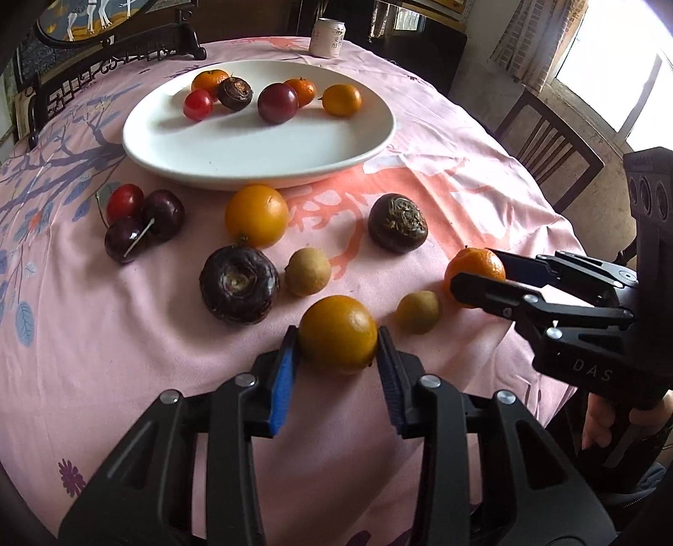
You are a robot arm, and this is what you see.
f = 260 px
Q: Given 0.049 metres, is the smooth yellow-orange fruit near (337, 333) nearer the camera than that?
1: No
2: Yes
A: 1
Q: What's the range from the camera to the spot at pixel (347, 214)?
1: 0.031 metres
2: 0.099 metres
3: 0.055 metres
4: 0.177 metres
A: 4
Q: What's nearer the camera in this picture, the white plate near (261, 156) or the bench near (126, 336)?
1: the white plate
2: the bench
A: 2
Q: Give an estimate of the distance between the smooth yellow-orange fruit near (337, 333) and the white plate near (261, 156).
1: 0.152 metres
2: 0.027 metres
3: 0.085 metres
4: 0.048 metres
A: 1
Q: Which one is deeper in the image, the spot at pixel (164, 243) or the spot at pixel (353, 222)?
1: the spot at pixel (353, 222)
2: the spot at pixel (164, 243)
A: 1
